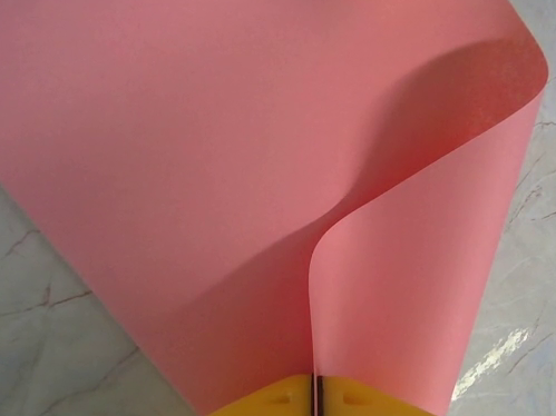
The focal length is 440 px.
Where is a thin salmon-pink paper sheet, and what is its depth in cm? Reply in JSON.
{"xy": [270, 157], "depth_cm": 8.3}
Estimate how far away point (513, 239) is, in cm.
11.2
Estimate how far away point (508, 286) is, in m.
0.114
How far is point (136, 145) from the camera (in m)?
0.074
